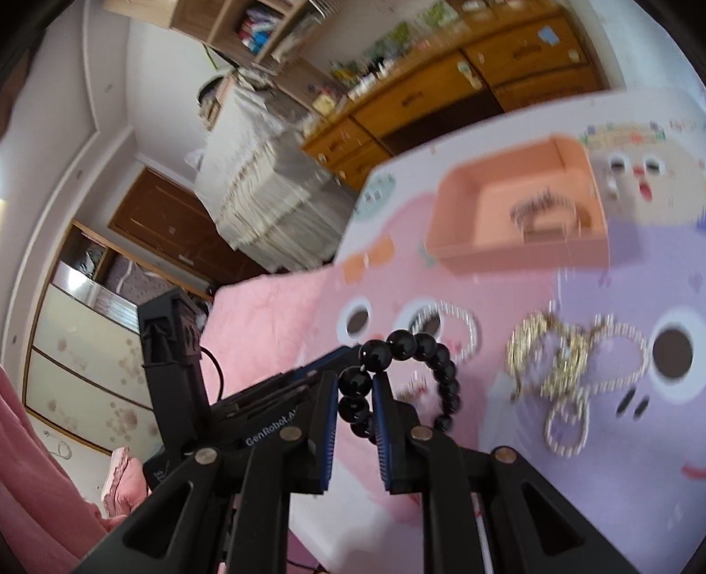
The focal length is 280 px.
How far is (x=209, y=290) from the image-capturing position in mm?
2984

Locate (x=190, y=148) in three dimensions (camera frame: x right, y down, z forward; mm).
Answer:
(-1668, -1466, 2252)

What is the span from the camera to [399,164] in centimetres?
49.7

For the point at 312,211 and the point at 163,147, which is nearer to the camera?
the point at 312,211

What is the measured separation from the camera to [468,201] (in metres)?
0.304

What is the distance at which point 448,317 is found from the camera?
26.4cm

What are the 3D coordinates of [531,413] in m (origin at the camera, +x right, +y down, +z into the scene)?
(0.134, 0.092, 0.160)

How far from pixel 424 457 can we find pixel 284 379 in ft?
0.567

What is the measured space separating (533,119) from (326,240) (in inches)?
58.52

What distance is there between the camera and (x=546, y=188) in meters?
0.230

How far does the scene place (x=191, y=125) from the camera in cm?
190.0

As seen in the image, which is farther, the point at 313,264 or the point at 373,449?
the point at 313,264

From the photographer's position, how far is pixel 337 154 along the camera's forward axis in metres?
1.114

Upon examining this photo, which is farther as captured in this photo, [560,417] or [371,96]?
[371,96]

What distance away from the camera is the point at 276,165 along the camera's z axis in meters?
1.207

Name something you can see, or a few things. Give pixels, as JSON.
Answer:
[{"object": "black bead bracelet", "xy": [401, 346]}, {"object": "pearl bracelet", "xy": [467, 326]}]

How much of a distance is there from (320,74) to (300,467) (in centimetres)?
164.3

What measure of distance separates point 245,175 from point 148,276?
1.762 m
